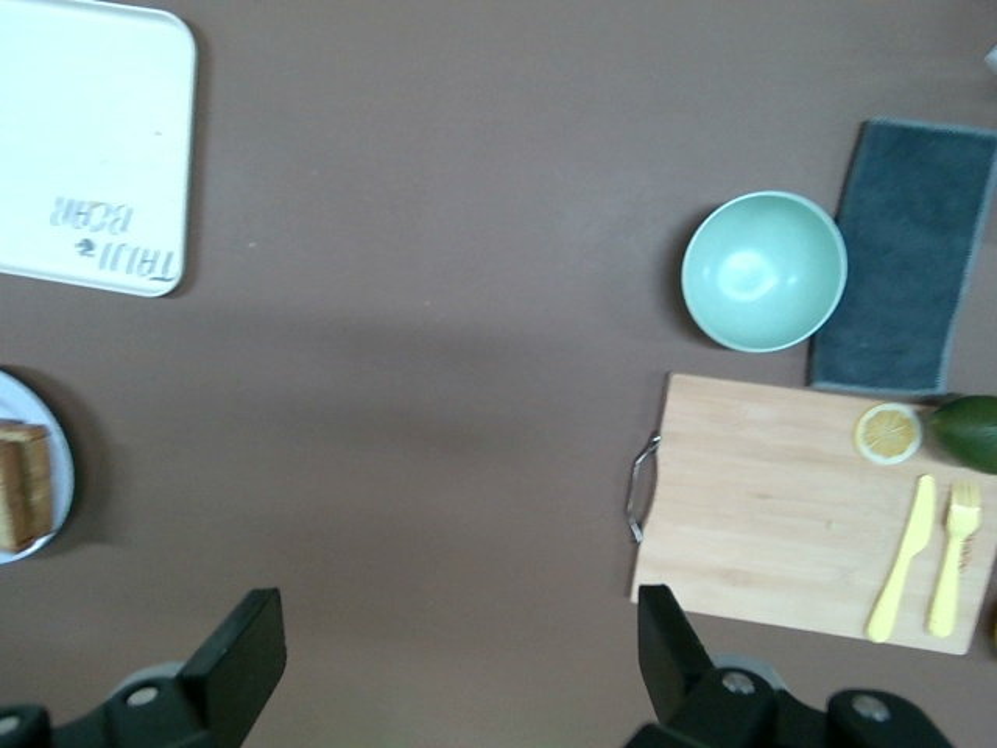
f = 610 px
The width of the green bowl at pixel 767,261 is 13 centimeters.
